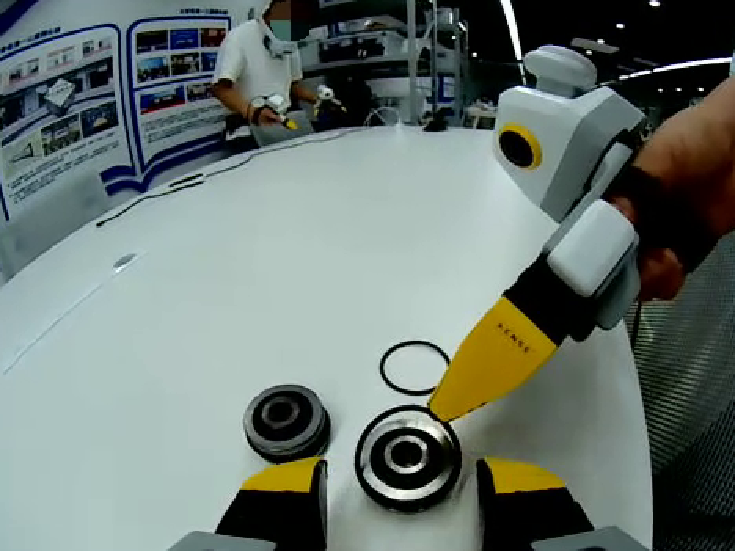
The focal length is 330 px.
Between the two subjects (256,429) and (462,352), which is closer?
(462,352)

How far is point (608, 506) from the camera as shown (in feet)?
0.32

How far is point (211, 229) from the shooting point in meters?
0.46

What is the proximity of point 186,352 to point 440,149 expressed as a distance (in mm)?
828

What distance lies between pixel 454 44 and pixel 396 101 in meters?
1.35

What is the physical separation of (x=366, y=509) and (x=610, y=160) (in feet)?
0.60

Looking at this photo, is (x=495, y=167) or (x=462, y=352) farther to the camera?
(x=495, y=167)

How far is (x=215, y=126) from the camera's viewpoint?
228.8 cm

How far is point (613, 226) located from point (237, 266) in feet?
1.10

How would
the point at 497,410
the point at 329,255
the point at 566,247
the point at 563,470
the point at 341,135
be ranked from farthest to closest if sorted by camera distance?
1. the point at 341,135
2. the point at 329,255
3. the point at 497,410
4. the point at 563,470
5. the point at 566,247

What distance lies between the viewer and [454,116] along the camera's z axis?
125.23 inches

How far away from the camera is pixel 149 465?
14.0 cm

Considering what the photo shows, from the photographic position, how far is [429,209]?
1.423ft

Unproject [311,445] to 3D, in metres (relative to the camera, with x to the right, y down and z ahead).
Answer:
(-0.028, 0.079, 0.141)

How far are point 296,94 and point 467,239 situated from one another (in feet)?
5.35

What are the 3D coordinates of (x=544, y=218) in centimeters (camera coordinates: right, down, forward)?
(23.0, -7.9, 39.2)

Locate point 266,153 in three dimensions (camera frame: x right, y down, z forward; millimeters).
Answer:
(-370, -446, 1115)

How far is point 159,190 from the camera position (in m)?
0.84

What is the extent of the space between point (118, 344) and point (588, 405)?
368 mm

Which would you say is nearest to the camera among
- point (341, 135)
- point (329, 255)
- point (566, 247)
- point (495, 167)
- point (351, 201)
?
point (566, 247)

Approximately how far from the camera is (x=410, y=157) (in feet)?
2.50

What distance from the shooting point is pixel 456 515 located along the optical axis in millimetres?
113

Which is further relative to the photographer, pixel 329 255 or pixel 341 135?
pixel 341 135
